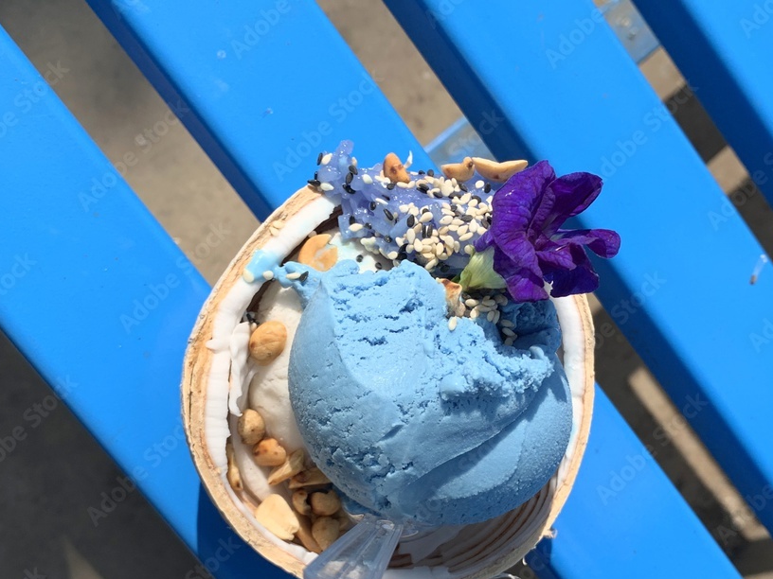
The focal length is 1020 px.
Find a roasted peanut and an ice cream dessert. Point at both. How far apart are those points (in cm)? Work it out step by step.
Roasted peanut: at (498, 168), depth ≈ 27.6 cm
Ice cream dessert: at (404, 361), depth ≈ 25.6 cm
Difference across the image ≈ 5.8 cm
Depth difference = 27.6 − 25.6 = 2.0 cm
Straight-line distance = √(difference across the image² + depth difference²) = √(5.8² + 2.0²) = 6.1 cm
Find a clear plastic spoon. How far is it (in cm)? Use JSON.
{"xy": [355, 560], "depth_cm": 27.8}
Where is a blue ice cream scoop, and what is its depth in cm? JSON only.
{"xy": [424, 397], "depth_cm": 25.3}
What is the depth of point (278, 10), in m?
0.323
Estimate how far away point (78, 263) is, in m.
0.314
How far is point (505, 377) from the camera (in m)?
0.252
